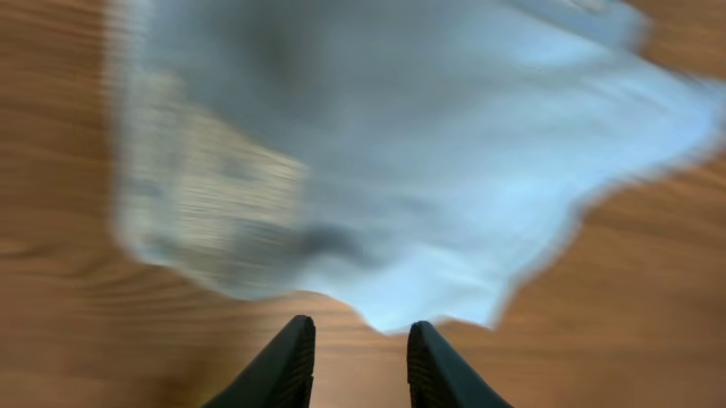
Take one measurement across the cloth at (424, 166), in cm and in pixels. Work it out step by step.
Actual size ≈ 32.4 cm
Edge pixels: (119, 166), (682, 166)
Size in pixels = 682 − 119 = 563 px
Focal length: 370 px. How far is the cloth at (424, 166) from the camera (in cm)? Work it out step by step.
Depth = focal length × actual size ÷ size in pixels = 370 × 32.4 ÷ 563 = 21.3 cm
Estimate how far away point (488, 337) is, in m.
0.272
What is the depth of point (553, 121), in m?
0.200
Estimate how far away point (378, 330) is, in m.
0.265
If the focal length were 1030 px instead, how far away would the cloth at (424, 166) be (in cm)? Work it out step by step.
Depth = focal length × actual size ÷ size in pixels = 1030 × 32.4 ÷ 563 = 59.3 cm
